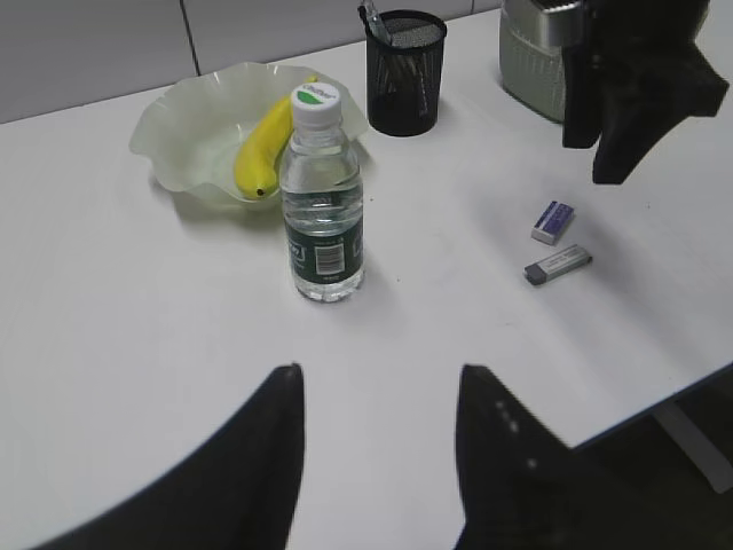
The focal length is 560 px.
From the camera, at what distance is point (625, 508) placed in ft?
0.228

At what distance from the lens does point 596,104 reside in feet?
1.143

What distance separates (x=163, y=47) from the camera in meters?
0.647

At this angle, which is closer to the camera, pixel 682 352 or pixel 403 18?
pixel 682 352

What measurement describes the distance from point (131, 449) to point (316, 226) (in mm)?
186

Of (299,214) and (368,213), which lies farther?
(368,213)

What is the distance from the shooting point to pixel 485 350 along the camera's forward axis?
0.413 m

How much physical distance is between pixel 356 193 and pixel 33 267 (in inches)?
11.56

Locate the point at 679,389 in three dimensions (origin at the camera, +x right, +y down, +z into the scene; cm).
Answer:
(21.5, 9.4, 39.1)

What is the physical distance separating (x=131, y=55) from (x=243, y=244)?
0.305 metres

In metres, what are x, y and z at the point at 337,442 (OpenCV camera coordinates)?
(-0.020, 0.123, 0.366)

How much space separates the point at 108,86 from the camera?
650mm

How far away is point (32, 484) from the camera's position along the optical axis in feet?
1.147

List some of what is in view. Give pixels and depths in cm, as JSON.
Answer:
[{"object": "pen holder", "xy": [403, 71], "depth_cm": 55.2}]

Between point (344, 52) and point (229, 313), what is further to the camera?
point (344, 52)

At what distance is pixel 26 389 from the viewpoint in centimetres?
39.6

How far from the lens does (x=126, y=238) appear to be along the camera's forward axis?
49.7 cm

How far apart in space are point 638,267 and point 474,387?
416mm
